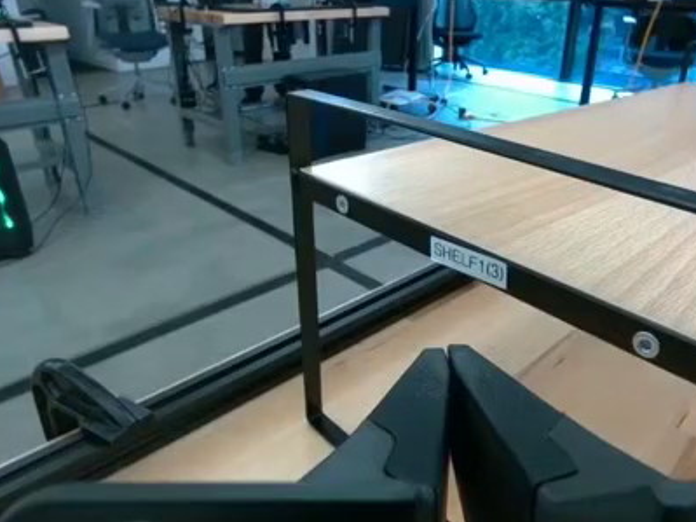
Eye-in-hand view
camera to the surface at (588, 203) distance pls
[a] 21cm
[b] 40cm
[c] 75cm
a
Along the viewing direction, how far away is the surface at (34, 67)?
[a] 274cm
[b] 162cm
a
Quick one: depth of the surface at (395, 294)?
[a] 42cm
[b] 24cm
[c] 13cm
a
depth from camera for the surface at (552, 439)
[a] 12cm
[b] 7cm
b
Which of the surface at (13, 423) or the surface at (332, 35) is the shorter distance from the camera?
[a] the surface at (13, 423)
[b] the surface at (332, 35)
a
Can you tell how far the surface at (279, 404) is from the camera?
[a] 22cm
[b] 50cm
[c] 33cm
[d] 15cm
c
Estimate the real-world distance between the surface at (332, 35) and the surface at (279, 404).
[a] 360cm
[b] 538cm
a
